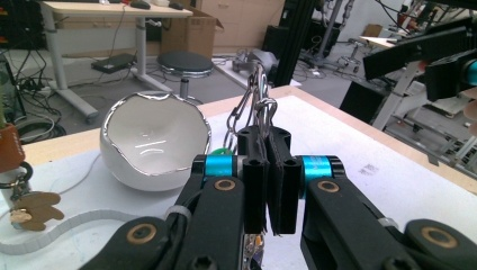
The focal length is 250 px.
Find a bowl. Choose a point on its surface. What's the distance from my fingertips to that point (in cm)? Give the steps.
Where the fingertips would meet: at (259, 151), depth ≈ 11.4 cm
Bowl: at (154, 127), depth ≈ 35.4 cm
Ahead = object depth - fingertip depth = 35.4 - 11.4 = 24.0 cm
Right of the fingertips ≈ -13.2 cm
Down from the fingertips ≈ -1.8 cm
Straight-line distance = √(ahead² + right² + down²) = √(24.0² + (-13.2)² + (-1.8)²) = 27.4 cm
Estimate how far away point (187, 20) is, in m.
2.079
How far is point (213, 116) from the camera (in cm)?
53.3
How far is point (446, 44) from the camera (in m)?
0.210
